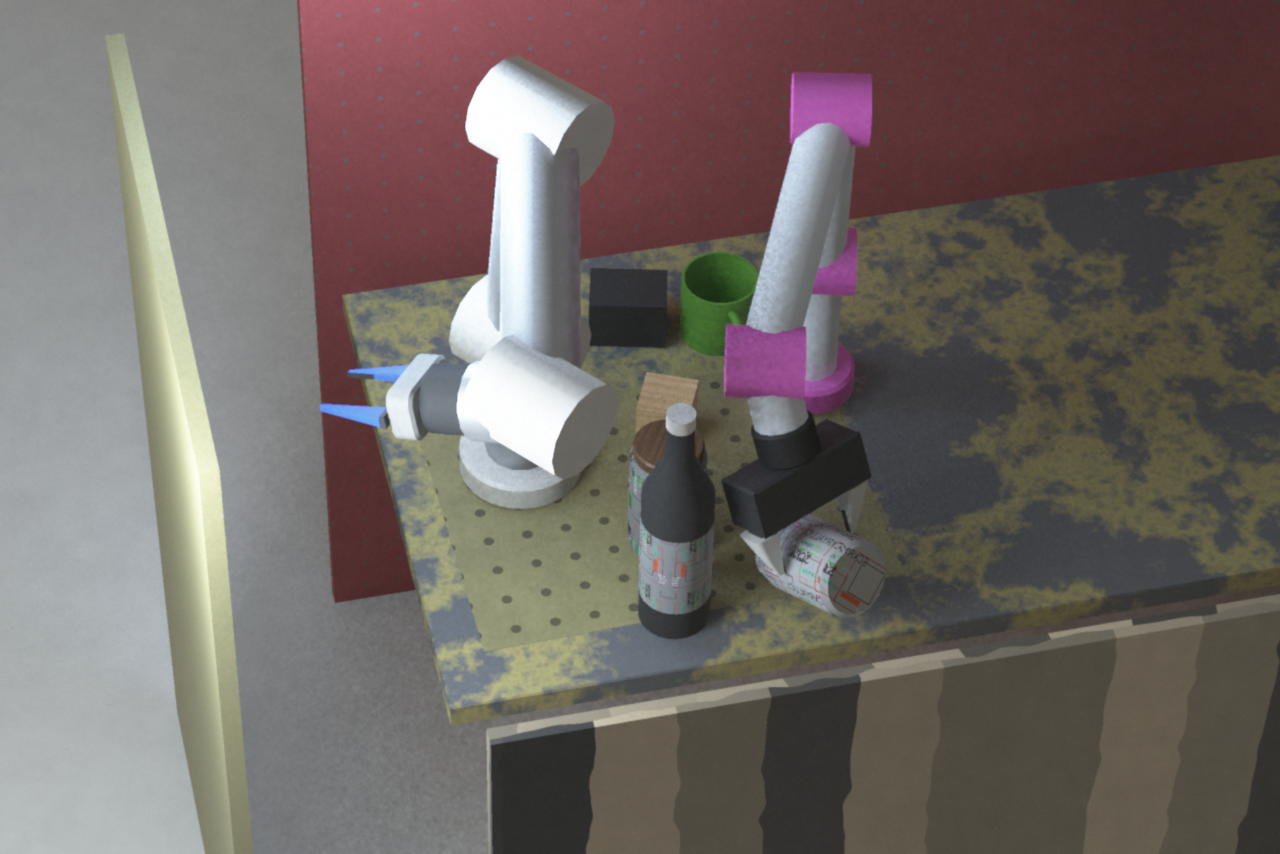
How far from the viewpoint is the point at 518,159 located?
12.504 feet

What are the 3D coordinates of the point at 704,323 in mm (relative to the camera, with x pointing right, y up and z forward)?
(72, 116, 4289)

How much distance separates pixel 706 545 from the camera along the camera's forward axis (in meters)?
3.944

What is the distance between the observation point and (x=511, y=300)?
3729 mm

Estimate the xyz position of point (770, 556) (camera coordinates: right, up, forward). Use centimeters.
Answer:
(13.4, -13.3, 395.5)

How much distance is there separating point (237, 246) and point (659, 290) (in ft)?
4.232

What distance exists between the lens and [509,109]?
383.4 cm

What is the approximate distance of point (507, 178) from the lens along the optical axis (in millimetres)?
3813

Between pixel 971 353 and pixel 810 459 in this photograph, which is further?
pixel 971 353

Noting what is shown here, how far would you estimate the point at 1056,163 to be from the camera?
4.710 metres

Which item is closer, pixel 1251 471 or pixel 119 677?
pixel 1251 471

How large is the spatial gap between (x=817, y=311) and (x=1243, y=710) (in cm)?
67.1

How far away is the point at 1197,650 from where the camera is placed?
374.1cm

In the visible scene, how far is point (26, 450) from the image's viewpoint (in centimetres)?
515.7

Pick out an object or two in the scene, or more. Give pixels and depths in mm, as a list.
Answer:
- box (628, 307): 4283 mm
- mug (715, 299): 4373 mm

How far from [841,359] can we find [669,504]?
456mm

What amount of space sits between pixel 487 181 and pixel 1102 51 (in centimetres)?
75.5
